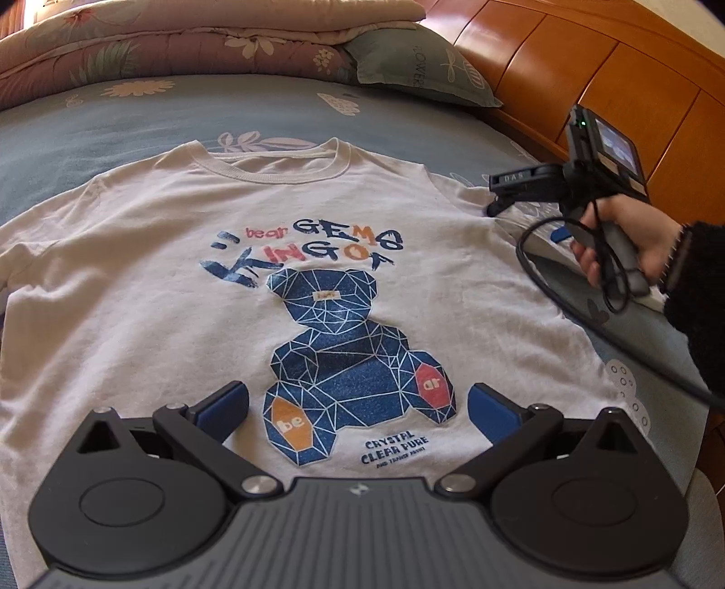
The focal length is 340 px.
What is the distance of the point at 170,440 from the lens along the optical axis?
2.96 inches

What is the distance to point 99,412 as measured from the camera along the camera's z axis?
7.5 cm

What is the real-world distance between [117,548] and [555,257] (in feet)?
1.27

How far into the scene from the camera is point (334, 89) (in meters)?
0.62

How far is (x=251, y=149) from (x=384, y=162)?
0.15 metres

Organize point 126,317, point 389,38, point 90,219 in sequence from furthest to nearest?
1. point 389,38
2. point 90,219
3. point 126,317

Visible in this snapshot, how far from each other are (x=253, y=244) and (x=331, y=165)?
155 millimetres

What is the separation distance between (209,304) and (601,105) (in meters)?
0.90

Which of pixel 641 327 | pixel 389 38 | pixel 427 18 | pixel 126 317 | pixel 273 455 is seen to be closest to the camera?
pixel 273 455

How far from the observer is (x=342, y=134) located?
1.363 ft

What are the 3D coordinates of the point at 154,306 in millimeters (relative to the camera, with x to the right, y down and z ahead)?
(-114, 0, 164)

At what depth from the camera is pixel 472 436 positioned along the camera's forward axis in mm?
164

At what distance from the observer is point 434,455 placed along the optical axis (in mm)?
148

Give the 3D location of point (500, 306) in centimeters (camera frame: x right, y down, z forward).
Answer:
(10.9, 0.0, 24.5)

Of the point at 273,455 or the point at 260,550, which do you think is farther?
the point at 273,455

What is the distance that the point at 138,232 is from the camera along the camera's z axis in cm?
19.1

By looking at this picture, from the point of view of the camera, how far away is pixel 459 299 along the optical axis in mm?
235

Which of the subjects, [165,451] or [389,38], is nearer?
[165,451]

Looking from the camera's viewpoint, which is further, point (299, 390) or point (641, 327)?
point (641, 327)

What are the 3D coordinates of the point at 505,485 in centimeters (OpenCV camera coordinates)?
(2.9, 3.6, 5.6)

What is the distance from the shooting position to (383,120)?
0.53m

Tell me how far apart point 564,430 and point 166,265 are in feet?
0.72

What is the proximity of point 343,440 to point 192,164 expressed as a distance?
274mm
